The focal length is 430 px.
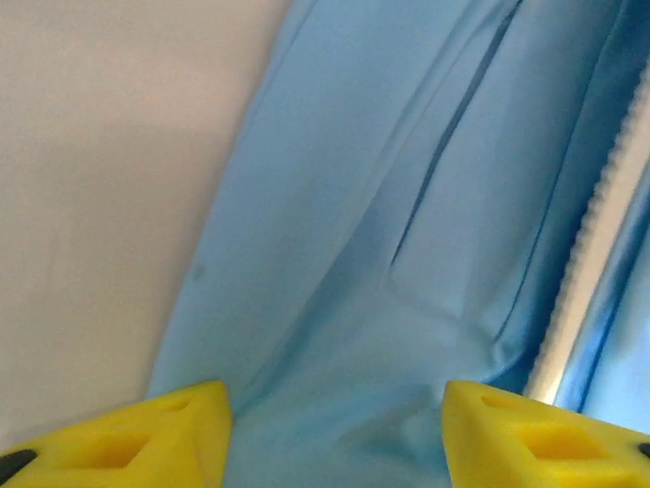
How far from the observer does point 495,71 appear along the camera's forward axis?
0.10 meters

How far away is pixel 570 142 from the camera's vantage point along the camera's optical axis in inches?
4.34

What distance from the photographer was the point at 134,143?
0.260 feet

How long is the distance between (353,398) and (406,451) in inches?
0.81

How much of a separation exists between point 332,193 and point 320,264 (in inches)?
0.62

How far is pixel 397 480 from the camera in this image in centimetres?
10.6

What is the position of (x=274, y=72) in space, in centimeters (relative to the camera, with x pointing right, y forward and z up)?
(-1.0, 8.7, 3.5)

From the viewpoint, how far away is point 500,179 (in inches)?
4.27

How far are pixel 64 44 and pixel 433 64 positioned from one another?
7.3cm

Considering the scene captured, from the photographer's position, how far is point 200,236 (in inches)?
3.40

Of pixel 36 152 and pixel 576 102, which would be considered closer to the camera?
pixel 36 152

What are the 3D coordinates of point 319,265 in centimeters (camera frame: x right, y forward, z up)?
(-0.1, 9.5, -0.5)

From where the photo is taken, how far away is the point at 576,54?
0.356ft

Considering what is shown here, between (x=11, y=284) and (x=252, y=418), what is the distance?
54mm

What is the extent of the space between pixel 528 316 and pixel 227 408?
7.7cm

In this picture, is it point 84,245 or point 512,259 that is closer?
point 84,245

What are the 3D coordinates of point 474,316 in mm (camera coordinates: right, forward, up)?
(38, 109, -18)

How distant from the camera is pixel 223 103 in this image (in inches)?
3.32

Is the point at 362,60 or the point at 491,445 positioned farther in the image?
the point at 362,60

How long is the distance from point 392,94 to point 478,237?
4.1 cm

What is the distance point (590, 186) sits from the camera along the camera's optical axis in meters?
0.11
